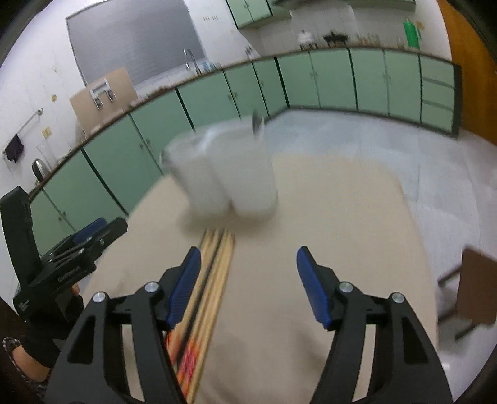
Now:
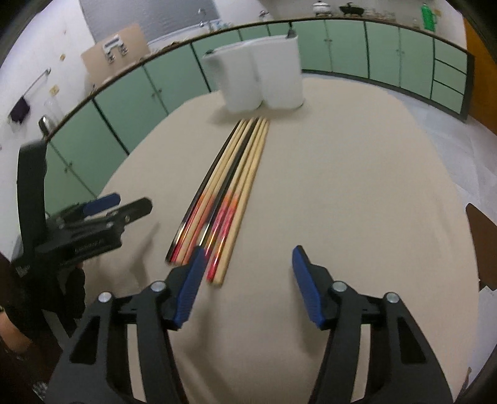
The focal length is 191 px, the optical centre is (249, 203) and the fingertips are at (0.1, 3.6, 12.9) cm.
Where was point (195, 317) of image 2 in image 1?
out of view
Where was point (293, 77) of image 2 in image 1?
[260, 179]
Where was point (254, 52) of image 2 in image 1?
[213, 161]
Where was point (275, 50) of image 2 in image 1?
[236, 158]
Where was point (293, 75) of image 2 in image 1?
[260, 176]
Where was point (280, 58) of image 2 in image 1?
[243, 164]
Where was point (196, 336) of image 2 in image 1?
out of view
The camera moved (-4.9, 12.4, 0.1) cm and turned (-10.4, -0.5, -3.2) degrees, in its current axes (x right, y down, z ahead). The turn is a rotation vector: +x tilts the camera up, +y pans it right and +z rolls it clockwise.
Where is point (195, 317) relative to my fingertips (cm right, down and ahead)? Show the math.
Match in image 1: out of view, so can't triangulate
Depth: about 12.4 cm
Right of the camera: about -4.1 cm
Down from the camera: about 8.8 cm
From the fingertips = (right, down, depth) - fingertips = (-4.1, 8.8, 12.4) - (0.1, 3.6, 12.9) = (-4.2, 5.2, -0.5) cm
Between the fingers? no
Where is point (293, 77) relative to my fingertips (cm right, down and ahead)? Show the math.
Match in image 1: (260, 179)
Lens distortion: too large to triangulate
Depth: about 24.1 cm
Right of the camera: about 6.7 cm
Down from the camera: about -19.3 cm
From the fingertips = (right, down, depth) - fingertips = (6.7, -19.3, 24.1) - (0.1, 3.6, 12.9) = (6.6, -22.9, 11.2) cm
Between the fingers? no
